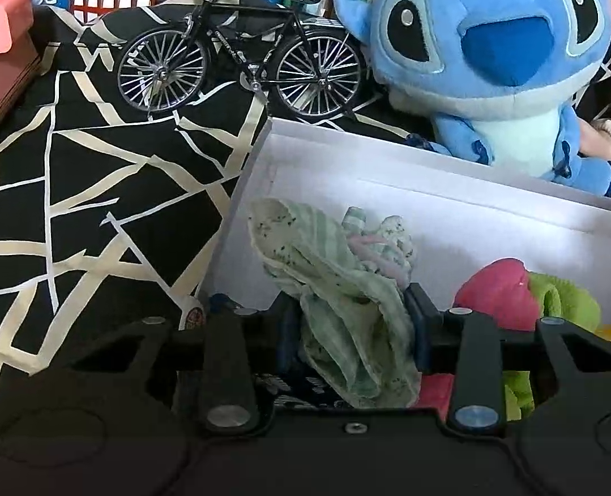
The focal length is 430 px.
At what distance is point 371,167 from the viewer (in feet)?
0.77

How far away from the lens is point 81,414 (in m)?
0.06

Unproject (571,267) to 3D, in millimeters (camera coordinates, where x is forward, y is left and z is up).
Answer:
(225, -163, -16)

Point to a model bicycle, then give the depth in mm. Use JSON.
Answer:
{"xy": [239, 61], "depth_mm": 268}

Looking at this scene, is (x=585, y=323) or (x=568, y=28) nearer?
(x=585, y=323)

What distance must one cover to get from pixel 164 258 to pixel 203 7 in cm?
16.0

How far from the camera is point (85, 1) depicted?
259 millimetres

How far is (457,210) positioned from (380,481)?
0.21 metres

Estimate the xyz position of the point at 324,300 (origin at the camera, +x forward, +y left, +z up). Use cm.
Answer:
(12.9, -0.6, -1.6)

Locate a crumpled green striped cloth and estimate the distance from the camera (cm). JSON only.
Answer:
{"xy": [334, 271], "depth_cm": 12.9}

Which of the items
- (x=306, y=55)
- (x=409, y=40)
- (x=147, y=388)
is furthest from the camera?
(x=306, y=55)

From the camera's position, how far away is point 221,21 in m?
0.25

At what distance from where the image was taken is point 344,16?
252mm

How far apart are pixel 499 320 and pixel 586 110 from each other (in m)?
0.32

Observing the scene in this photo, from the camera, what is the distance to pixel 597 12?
0.536ft

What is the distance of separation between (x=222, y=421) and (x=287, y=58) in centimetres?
26.0

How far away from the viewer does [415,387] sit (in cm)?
12.4

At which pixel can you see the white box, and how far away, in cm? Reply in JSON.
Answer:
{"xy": [471, 197], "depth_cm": 23.9}

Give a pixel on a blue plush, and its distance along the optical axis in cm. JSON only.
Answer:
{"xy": [488, 27], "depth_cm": 16.6}

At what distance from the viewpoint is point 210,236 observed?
0.21 metres

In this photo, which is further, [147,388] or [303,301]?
[303,301]
